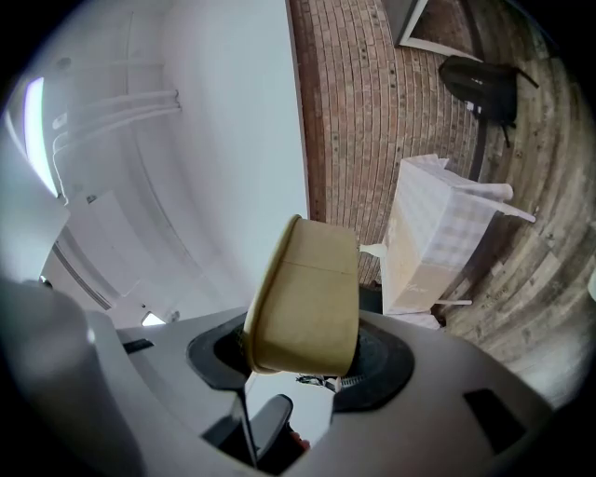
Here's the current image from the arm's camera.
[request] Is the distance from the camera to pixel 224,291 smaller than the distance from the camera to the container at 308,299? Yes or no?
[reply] No.
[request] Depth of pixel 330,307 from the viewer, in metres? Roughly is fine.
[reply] Roughly 0.08 m.
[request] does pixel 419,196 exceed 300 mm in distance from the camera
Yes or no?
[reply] Yes.
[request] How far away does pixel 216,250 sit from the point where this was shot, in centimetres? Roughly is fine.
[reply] Roughly 229 cm.
